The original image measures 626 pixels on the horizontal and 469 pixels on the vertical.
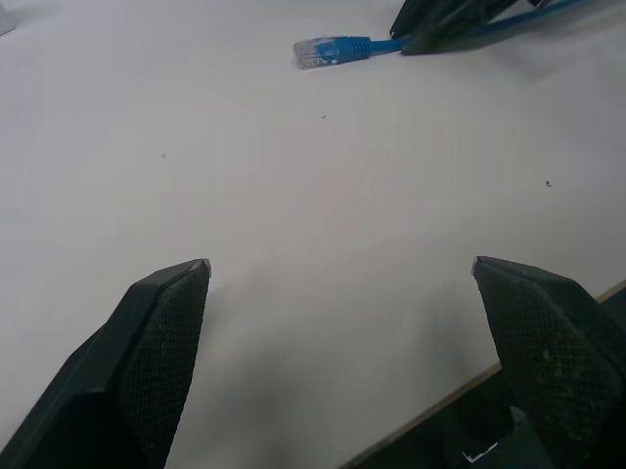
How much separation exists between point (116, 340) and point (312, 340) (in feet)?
0.226

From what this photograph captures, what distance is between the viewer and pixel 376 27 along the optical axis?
0.231 m

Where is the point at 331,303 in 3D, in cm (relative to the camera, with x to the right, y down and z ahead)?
(0.6, 2.3, 13.0)

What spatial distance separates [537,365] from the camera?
7.2cm

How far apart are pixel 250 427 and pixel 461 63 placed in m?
0.211

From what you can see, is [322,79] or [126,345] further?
[322,79]

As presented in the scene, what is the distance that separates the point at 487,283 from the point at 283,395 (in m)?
0.064

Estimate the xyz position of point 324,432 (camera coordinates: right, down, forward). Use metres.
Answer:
(0.003, 0.055, 0.107)

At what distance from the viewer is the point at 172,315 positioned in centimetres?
7.6

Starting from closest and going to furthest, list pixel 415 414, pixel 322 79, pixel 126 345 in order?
pixel 126 345
pixel 415 414
pixel 322 79

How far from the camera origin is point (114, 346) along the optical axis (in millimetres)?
62

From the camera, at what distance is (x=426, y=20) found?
20.2 centimetres

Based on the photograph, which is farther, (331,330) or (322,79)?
(322,79)

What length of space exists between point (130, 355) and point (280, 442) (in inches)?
2.29

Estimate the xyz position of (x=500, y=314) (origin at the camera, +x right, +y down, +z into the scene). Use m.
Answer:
(0.043, 0.018, 0.088)

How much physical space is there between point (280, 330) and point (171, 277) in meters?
0.049

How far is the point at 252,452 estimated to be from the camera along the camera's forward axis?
0.098 meters

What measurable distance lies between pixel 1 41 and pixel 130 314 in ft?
0.756

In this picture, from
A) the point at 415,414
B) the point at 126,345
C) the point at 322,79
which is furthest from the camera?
the point at 322,79

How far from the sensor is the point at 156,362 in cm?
6.8

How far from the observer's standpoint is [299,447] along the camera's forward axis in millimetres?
103

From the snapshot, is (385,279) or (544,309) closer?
(544,309)

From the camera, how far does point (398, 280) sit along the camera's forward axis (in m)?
0.135
